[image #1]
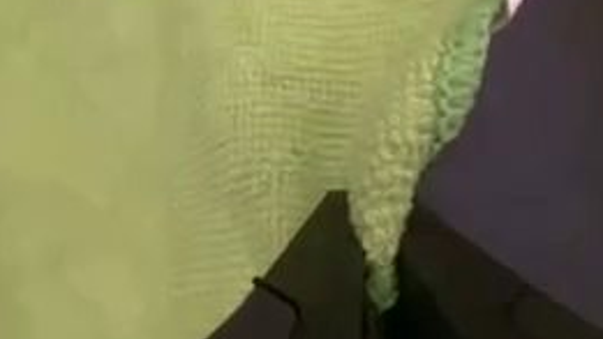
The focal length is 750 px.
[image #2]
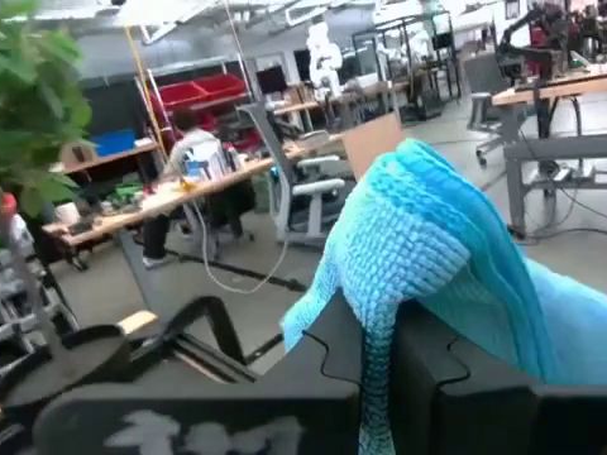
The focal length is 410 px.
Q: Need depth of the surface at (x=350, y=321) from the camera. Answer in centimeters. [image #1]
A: 6.7 cm
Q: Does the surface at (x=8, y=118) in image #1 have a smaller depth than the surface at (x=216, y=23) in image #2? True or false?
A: true
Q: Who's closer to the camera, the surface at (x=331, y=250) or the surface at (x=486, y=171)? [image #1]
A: the surface at (x=331, y=250)
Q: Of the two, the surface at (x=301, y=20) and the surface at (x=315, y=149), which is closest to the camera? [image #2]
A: the surface at (x=315, y=149)
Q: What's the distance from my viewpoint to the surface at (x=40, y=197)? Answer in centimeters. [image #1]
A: 18.2 cm
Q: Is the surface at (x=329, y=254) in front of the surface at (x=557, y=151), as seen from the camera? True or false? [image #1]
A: true
